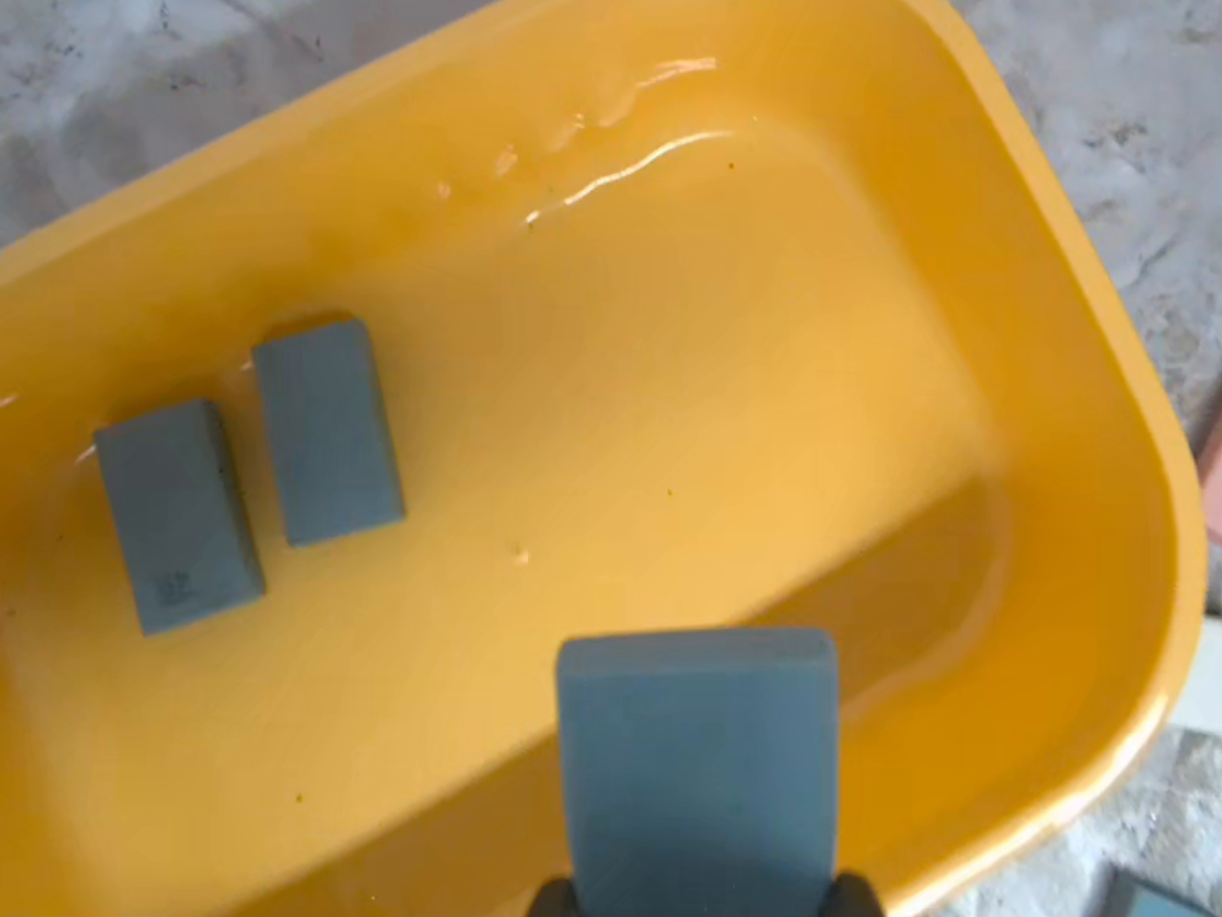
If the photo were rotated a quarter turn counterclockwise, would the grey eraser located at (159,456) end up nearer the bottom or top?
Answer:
bottom
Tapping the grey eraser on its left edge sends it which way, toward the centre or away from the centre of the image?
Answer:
toward the centre
